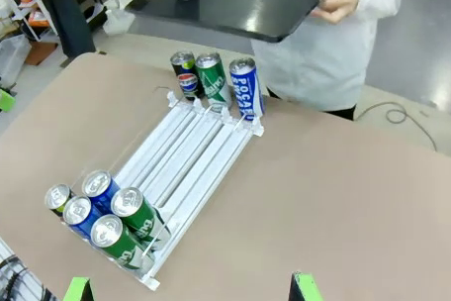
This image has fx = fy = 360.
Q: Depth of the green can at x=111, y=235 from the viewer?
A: The depth is 19.6 in.
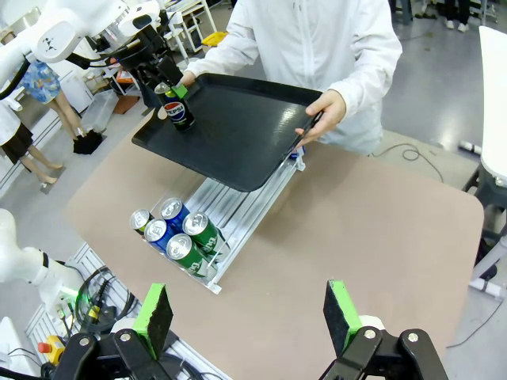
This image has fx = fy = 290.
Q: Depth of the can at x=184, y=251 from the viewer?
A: The depth is 19.5 in.
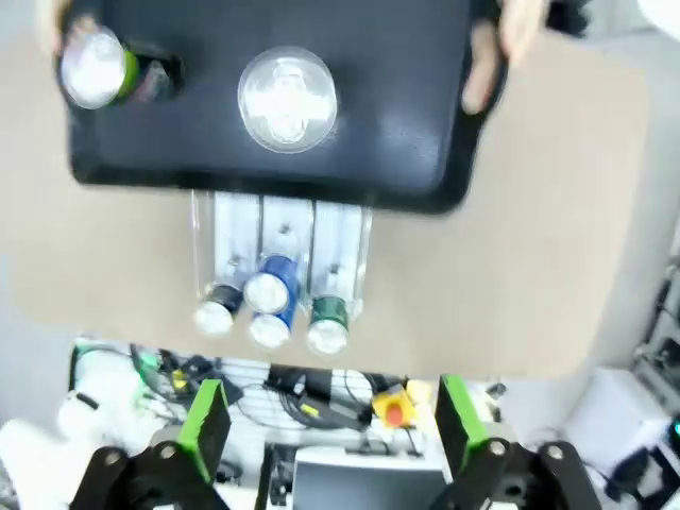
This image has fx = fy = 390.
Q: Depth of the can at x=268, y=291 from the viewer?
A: The depth is 17.3 in.
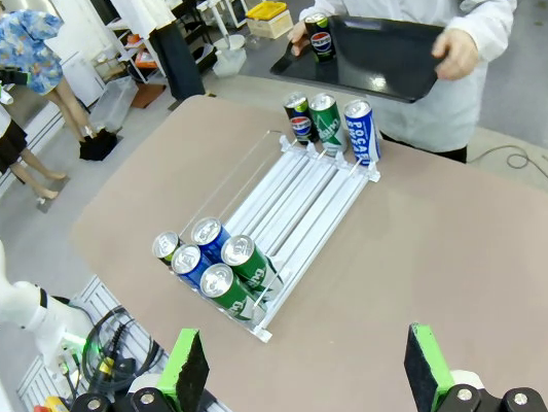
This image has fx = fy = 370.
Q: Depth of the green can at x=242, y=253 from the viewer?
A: The depth is 20.4 in.
